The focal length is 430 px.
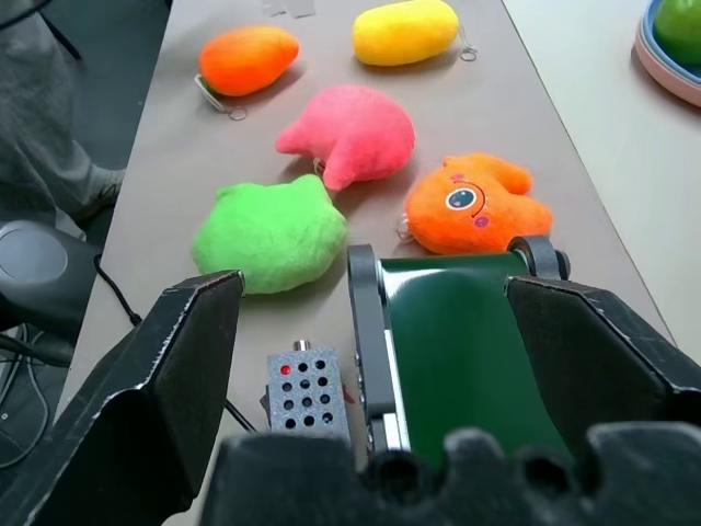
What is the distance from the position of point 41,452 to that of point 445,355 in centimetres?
17.4

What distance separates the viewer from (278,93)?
0.41 m

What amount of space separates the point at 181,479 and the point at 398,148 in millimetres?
286

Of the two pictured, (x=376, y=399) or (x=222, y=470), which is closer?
(x=222, y=470)

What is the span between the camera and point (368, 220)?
32.4 centimetres

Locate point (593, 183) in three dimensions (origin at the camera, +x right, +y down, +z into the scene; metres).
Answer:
(0.203, -0.064, 0.355)

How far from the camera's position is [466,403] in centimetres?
19.1

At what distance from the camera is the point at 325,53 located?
0.45 m

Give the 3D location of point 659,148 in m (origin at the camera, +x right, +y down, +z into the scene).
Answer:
(0.277, -0.100, 0.380)

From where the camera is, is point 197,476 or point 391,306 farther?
point 391,306

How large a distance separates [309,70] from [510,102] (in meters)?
0.20

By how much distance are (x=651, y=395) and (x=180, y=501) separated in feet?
0.24

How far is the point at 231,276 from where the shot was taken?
9.5 centimetres

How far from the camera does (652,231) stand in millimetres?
328

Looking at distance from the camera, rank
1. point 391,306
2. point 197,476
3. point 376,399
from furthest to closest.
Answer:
point 391,306, point 376,399, point 197,476

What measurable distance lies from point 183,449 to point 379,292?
16.4 cm

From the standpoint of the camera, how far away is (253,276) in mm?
259

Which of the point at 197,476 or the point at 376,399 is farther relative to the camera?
the point at 376,399

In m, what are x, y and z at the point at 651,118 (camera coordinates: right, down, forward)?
(0.284, -0.133, 0.402)

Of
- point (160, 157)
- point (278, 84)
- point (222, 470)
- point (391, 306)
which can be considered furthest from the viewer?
point (278, 84)

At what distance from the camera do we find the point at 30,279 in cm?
35.9

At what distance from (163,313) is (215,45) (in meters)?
0.39

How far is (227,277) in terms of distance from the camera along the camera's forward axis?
9.3 cm
